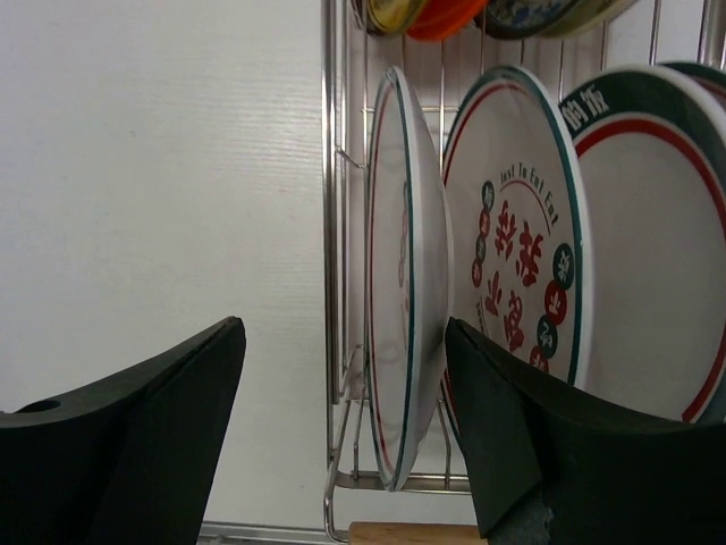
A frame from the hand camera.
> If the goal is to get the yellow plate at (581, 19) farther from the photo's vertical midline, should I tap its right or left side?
left
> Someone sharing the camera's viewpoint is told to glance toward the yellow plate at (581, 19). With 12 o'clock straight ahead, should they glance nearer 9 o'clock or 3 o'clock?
3 o'clock
